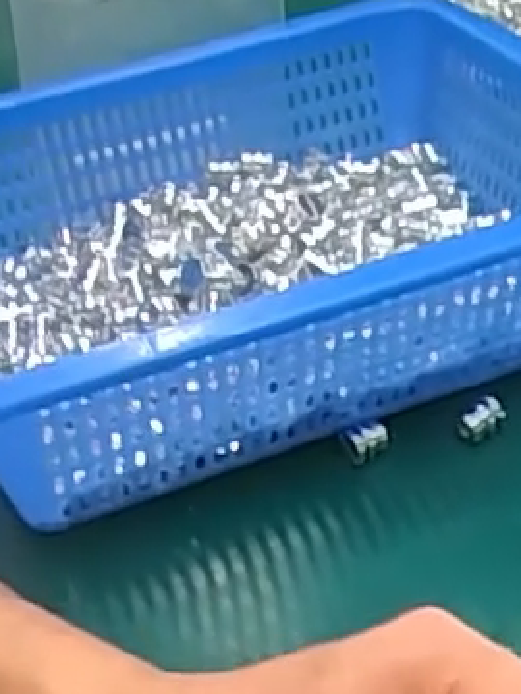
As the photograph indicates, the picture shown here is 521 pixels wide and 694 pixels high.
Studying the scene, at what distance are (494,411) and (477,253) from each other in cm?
8.9

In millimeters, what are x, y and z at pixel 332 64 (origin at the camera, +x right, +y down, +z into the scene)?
(36, -138, 573)

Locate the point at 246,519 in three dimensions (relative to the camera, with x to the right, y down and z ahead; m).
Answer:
(-0.005, 0.064, 0.451)

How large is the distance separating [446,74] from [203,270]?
0.582 feet

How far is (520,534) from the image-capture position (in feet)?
1.404

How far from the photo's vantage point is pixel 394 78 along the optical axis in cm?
57.7

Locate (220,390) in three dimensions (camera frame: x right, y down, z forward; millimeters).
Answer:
(-14, 15, 414)

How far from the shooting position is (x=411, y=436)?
0.464 m

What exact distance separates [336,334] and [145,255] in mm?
113

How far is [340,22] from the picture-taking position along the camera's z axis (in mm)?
564

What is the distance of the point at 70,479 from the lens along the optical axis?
1.361ft

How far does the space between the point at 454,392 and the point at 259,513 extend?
0.298 ft

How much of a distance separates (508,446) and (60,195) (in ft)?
0.766

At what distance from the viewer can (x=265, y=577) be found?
1.472 ft

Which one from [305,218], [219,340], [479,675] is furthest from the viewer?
[305,218]

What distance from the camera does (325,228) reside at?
1.647 feet

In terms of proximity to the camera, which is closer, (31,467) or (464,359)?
(31,467)

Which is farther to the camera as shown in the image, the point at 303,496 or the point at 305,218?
the point at 305,218

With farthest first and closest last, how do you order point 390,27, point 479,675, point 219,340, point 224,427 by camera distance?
point 390,27
point 224,427
point 219,340
point 479,675

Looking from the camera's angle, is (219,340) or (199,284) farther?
(199,284)

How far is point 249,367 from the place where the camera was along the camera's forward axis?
0.410 m

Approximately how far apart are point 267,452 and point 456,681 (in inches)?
7.56

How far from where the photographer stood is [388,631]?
0.280 metres
